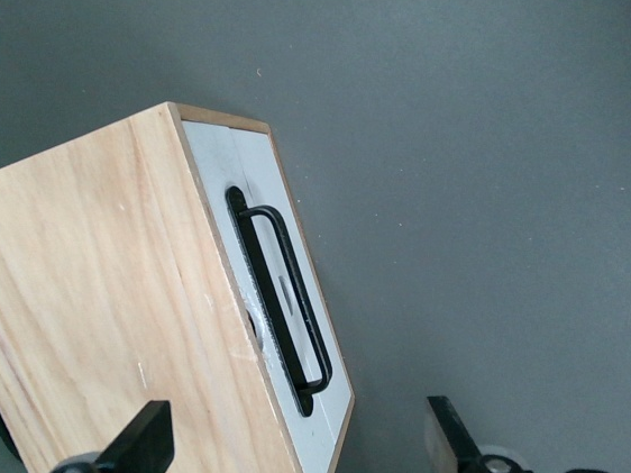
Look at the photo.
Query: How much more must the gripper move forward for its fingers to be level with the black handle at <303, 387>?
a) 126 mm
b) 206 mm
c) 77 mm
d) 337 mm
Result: b
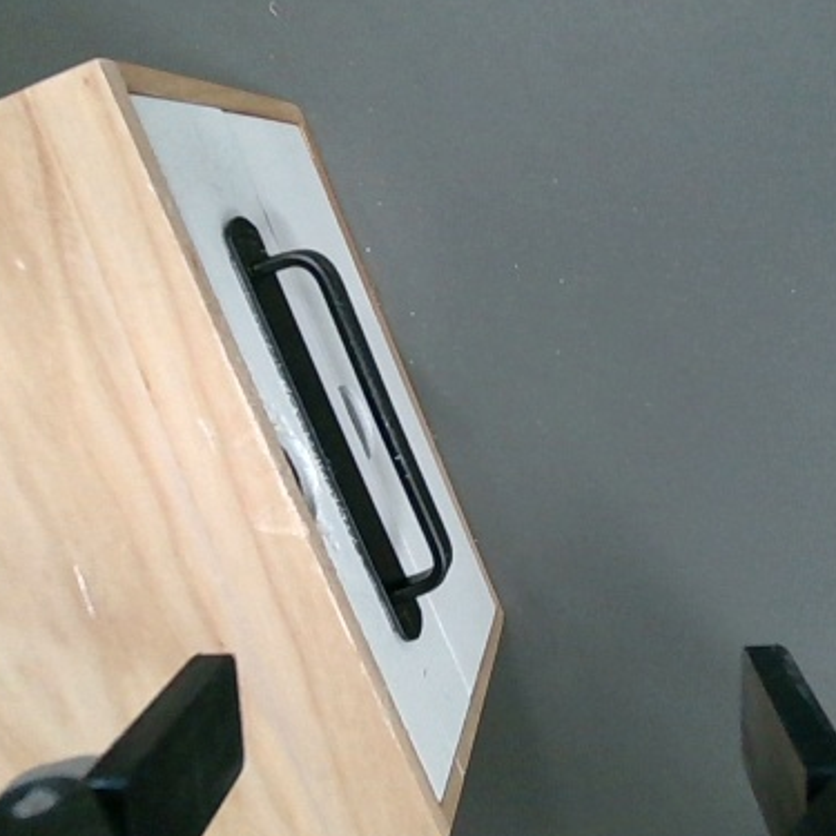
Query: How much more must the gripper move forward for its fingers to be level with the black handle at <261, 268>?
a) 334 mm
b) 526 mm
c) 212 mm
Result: c
